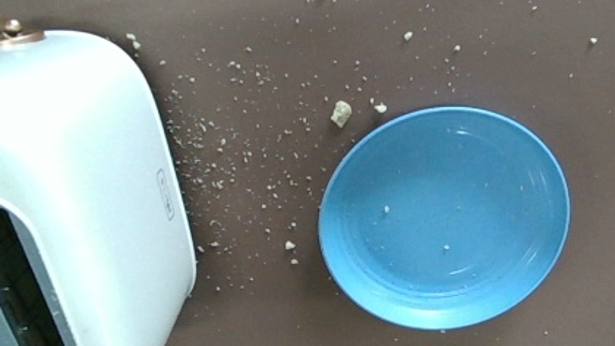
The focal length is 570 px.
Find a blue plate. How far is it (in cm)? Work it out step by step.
Position in the image: (445, 210)
Edge pixels: (319, 218), (568, 218)
Size in pixels = 568 - 319 = 249 px
Real size ≈ 19.6 cm
Distance = focal length · real size / size in pixels = 570 · 19.6 / 249 = 44.9 cm
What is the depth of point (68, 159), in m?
0.287
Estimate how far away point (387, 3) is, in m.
0.397
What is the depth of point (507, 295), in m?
0.480
